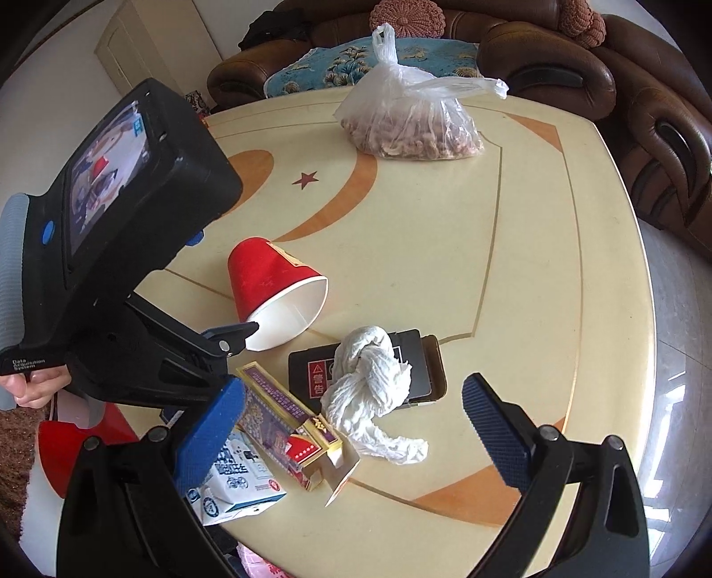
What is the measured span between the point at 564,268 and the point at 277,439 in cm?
28.5

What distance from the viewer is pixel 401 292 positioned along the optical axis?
234 mm

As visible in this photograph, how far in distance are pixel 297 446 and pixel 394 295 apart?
0.483 feet

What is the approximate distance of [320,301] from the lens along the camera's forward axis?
229mm

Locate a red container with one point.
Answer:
(67,449)

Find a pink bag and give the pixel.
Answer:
(258, 560)

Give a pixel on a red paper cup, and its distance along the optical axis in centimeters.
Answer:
(267,285), 20.4 centimeters

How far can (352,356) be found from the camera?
0.526 feet

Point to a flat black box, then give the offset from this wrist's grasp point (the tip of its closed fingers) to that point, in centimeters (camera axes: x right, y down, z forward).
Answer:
(423, 360), offset (4.6, 0.4, 4.6)

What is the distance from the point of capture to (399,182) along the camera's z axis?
299 millimetres

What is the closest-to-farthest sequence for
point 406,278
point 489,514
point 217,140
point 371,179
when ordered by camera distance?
point 489,514 < point 406,278 < point 371,179 < point 217,140

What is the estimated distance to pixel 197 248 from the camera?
1.106 ft

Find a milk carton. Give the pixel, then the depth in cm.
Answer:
(236,480), 13.8 cm

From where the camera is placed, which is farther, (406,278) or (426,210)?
(426,210)

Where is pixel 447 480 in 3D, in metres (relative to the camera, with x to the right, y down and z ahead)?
(0.068, 0.130, 0.157)

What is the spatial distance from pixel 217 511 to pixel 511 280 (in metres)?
0.284

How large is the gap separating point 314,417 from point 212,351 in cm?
7.3

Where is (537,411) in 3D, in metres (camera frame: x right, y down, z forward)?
(0.140, 0.084, 0.161)

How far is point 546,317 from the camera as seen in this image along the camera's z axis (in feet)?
0.622

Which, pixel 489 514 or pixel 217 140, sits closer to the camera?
pixel 489 514

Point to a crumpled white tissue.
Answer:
(370, 383)

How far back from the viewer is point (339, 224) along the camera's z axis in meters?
0.287

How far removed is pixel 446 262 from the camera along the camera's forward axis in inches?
9.31
